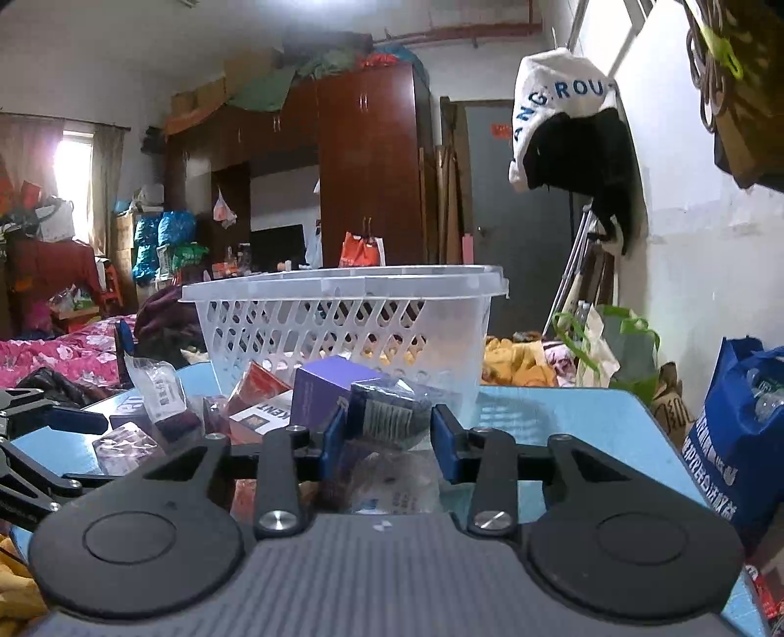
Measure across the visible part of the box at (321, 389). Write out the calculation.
Physical size ≈ 3.9 cm
Endpoints: (291, 418), (351, 362)
Size in the image = sqrt((351 - 291)^2 + (418 - 362)^2) = 82 px
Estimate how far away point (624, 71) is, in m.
0.885
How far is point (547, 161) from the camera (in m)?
1.131
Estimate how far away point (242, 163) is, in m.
2.813
